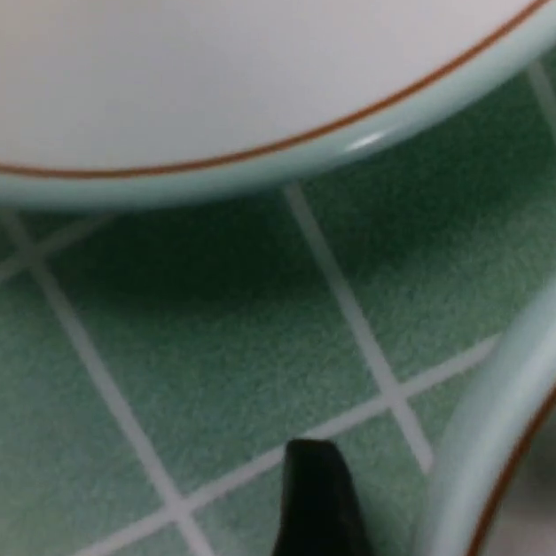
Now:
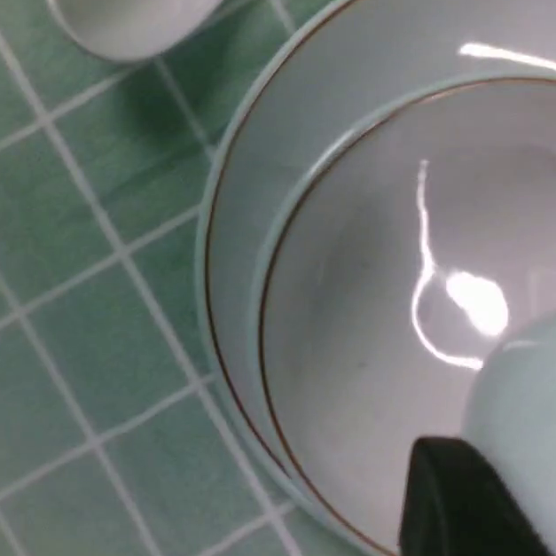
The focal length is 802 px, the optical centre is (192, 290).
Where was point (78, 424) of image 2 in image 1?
out of view
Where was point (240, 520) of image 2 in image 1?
out of view
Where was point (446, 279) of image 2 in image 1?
out of view
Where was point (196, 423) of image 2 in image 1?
out of view
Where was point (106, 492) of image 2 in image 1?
out of view
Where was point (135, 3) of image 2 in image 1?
out of view
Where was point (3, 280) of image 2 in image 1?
out of view
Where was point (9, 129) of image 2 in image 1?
out of view
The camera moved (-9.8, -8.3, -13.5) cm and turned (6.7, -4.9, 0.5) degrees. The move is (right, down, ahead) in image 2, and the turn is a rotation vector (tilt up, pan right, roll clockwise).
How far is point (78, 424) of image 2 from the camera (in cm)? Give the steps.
In image 1: out of view, so can't triangulate
Estimated depth ≈ 25.7 cm
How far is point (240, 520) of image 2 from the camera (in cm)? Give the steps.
In image 1: out of view, so can't triangulate
Estimated depth ≈ 25.7 cm
